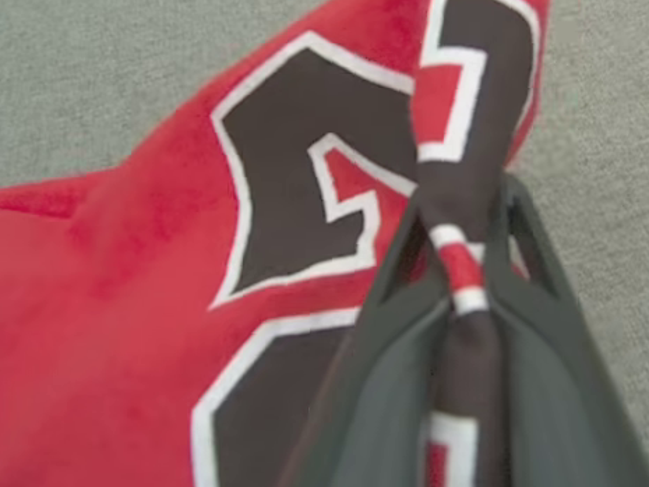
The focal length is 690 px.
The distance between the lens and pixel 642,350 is 15.6cm.
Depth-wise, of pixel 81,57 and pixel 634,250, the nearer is pixel 634,250.
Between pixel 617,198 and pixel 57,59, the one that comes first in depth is pixel 617,198.
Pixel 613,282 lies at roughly 16.5cm from the camera.
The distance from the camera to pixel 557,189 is 18.3cm.
